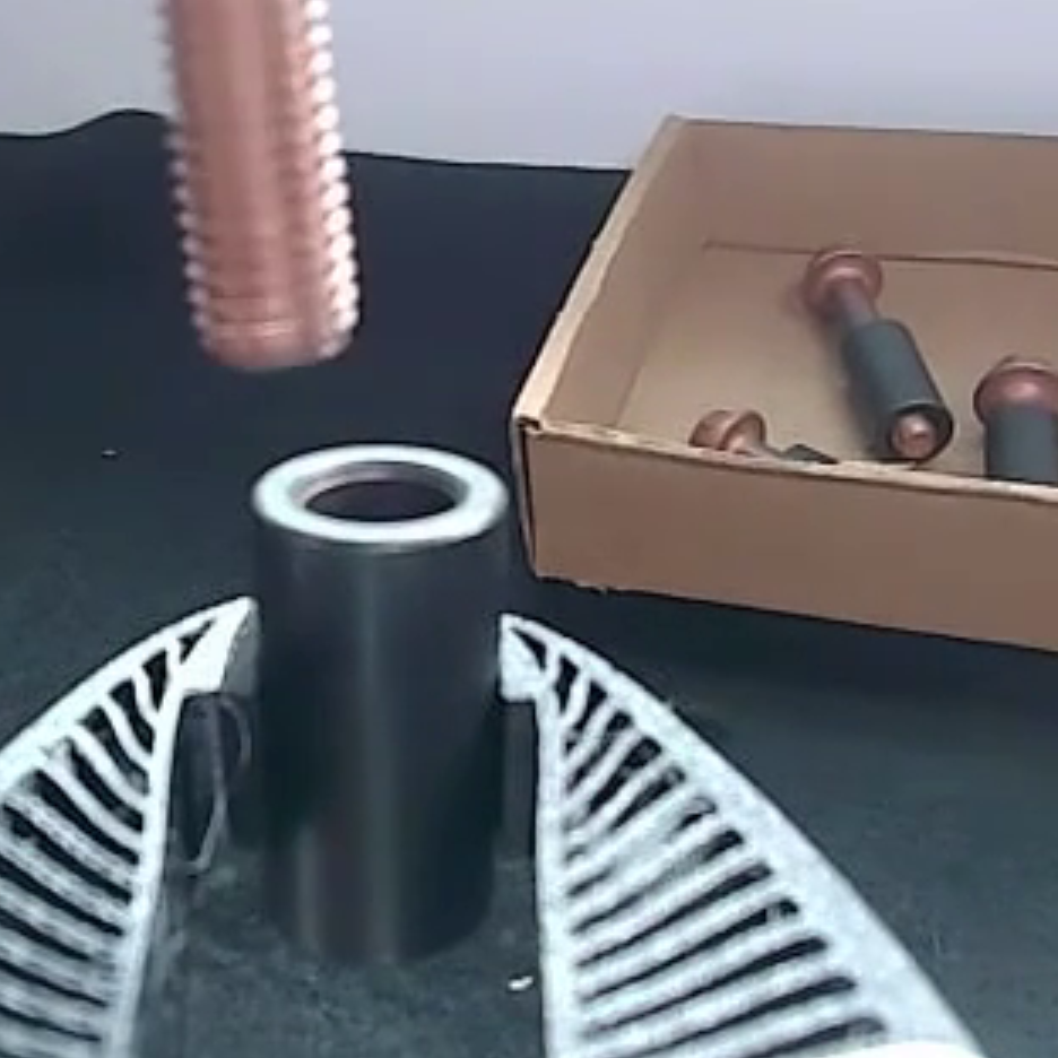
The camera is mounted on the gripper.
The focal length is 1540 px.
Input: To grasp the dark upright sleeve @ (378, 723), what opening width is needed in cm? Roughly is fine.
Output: 2
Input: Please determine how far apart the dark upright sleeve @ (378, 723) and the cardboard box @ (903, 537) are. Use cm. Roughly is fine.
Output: 19
